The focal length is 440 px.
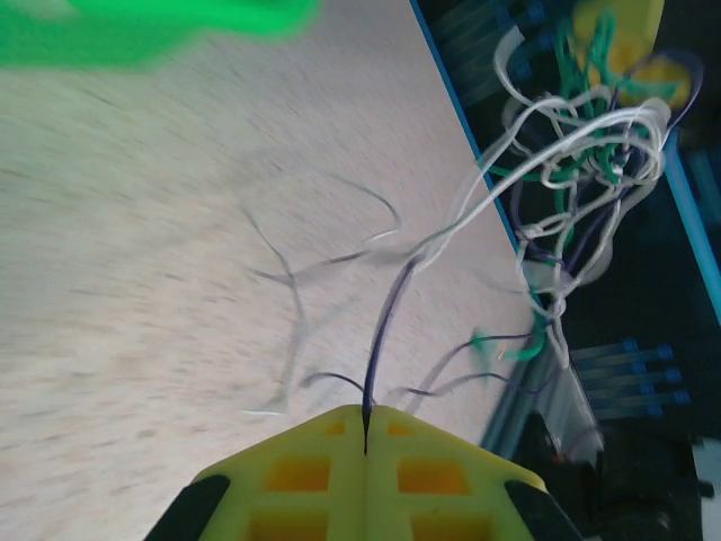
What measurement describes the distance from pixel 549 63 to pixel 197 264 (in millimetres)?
553

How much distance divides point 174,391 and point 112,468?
0.127 feet

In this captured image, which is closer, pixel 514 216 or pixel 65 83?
pixel 65 83

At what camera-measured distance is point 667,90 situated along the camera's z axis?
0.205 m

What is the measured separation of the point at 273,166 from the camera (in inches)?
11.60

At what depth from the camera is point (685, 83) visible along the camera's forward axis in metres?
0.196

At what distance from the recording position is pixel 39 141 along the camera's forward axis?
7.38 inches

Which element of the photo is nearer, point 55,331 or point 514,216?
point 55,331

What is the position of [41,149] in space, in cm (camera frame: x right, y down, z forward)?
(-13.8, -5.2, 18.7)

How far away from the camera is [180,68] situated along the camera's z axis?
257 millimetres

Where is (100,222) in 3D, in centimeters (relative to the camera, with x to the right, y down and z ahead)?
(-11.8, -2.2, 19.8)

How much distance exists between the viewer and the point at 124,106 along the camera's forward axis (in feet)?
0.730

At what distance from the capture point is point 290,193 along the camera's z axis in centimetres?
30.0

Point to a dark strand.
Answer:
[382, 327]

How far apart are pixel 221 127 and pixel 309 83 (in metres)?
0.115

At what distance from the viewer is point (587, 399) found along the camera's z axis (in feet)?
2.286

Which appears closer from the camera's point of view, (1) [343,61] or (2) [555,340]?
(1) [343,61]
